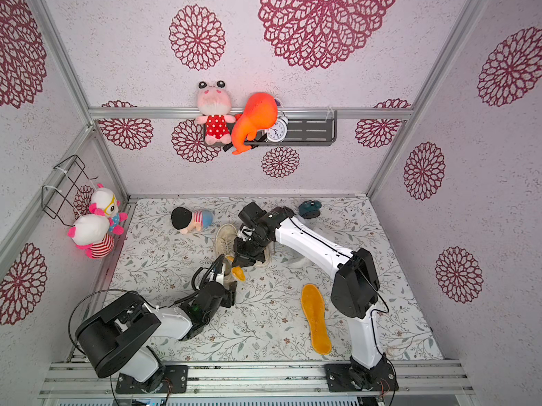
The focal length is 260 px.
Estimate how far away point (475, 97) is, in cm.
73.1
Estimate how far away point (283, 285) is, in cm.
95.2
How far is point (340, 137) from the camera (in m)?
1.057
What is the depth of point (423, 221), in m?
0.945
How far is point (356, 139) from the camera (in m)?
1.062
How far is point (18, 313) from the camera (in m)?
0.671
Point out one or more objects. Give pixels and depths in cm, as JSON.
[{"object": "pink frog plush", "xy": [214, 103], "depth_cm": 83.8}, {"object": "teal toy car", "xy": [307, 209], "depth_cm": 110.4}, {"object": "black-haired small doll", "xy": [185, 220], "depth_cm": 104.9}, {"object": "white alarm clock", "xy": [276, 134], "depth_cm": 91.9}, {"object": "black wire basket", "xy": [59, 198], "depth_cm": 77.1}, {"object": "orange plush fish", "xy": [260, 112], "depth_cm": 84.4}]
